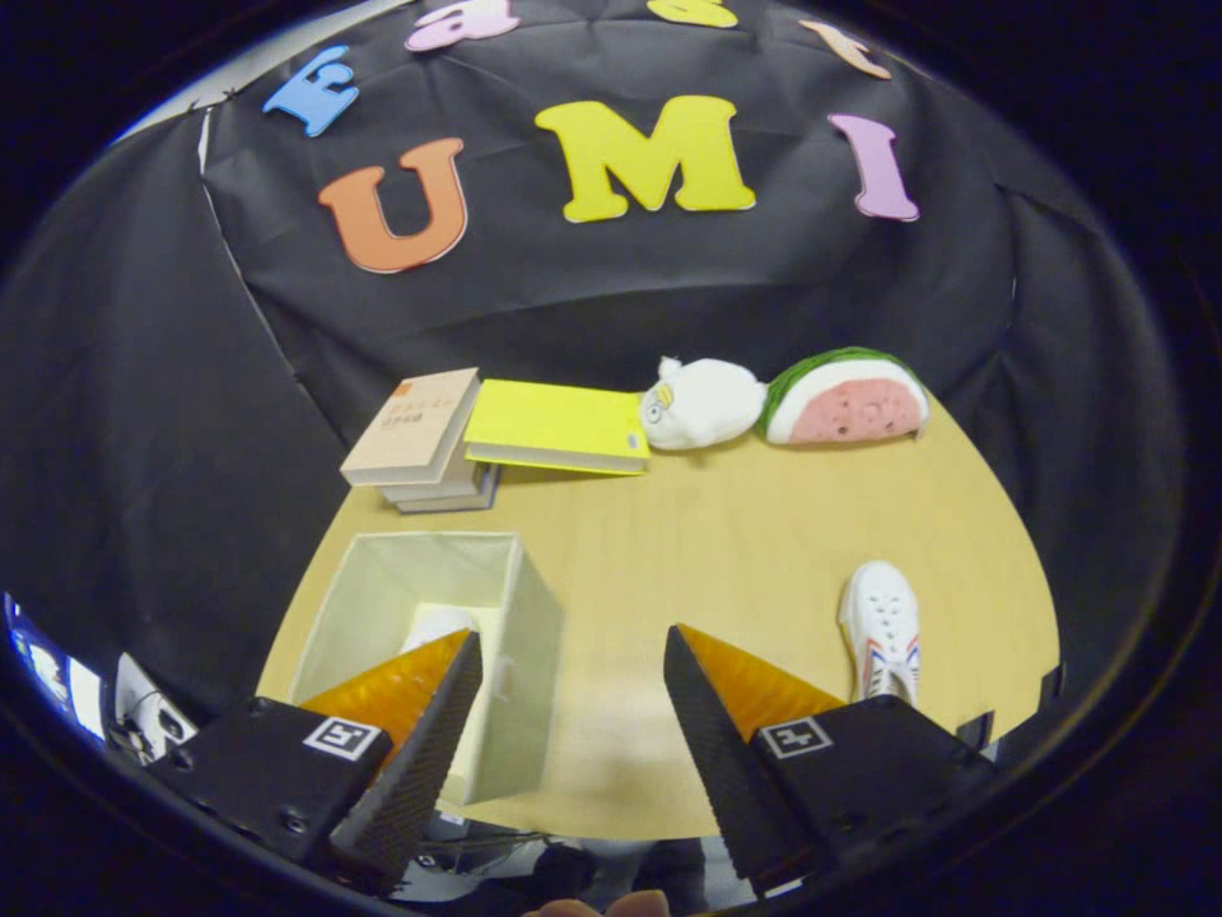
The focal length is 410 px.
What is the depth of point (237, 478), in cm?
67.7
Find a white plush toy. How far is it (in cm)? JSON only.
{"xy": [703, 403], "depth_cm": 53.2}
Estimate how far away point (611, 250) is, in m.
0.578
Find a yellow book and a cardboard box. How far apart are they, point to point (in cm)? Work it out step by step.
Yellow book: pixel (568, 428), depth ≈ 58.1 cm
Cardboard box: pixel (427, 583), depth ≈ 41.7 cm
Offset in the image plane ≈ 26.1 cm
Depth offset = 58.1 − 41.7 = 16.4 cm
Total distance = √(offset in the image plane² + depth offset²) = √(26.1² + 16.4²) = 30.8 cm
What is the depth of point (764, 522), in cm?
46.9
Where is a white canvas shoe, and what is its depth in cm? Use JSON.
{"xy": [878, 600], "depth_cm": 30.9}
